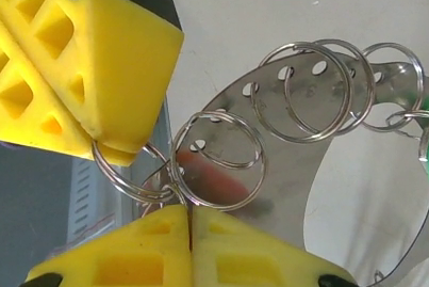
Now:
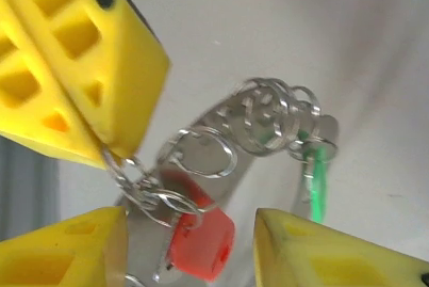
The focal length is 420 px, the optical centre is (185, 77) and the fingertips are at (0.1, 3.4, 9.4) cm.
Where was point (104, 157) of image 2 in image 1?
[95, 154]
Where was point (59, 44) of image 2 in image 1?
[43, 45]
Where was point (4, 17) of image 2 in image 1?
out of view
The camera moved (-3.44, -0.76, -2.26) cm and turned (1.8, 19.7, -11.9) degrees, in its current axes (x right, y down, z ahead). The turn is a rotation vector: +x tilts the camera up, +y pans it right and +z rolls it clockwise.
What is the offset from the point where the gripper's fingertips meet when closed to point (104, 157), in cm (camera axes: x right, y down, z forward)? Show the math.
Match in image 1: (95, 154)
Lens distortion: small
Without the rotation = (95, 154) rotated by (-1.8, -19.7, 11.9) degrees = (-95, 141)
Disparity in x = -95 − 104 = -199 px
Pixels from centre = -95 − 185 = -280 px
Depth = (focal length × move right − pixels from centre × move ahead) / disparity = (420 × (-3.44) − (-280) × (-2.26)) / (-199) = (-1444.8 − 632.8) / (-199) = -2077.6 / (-199) = 10.4 cm
Right of the camera = (x − centre x) × depth / focal length = (104 − 185) × 10.4 / 420 = -2.0 cm
Down from the camera = (y − centre y) × depth / focal length = (157 − 77) × 10.4 / 420 = 2.0 cm
From the fingertips = (right, down, depth) − fingertips = (-2.0, 2.0, 10.4) − (0.1, 3.4, 9.4) = (-2.1, -1.4, 1.0) cm
Between the fingers? no
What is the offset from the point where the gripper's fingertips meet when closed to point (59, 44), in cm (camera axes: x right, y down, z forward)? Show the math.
Match in image 1: (43, 45)
Lens distortion: small
Without the rotation = (43, 45) rotated by (-1.8, -19.7, 11.9) degrees = (-134, 2)
Disparity in x = -134 − 59 = -193 px
Pixels from centre = -134 − 185 = -319 px
Depth = (focal length × move right − pixels from centre × move ahead) / disparity = (420 × (-3.44) − (-319) × (-2.26)) / (-193) = (-1444.8 − 720.94) / (-193) = -2165.74 / (-193) = 11.2 cm
Right of the camera = (x − centre x) × depth / focal length = (59 − 185) × 11.2 / 420 = -3.4 cm
Down from the camera = (y − centre y) × depth / focal length = (44 − 77) × 11.2 / 420 = -0.9 cm
From the fingertips = (right, down, depth) − fingertips = (-3.4, -0.9, 11.2) − (0.1, 3.4, 9.4) = (-3.5, -4.3, 1.8) cm
Between the fingers? no
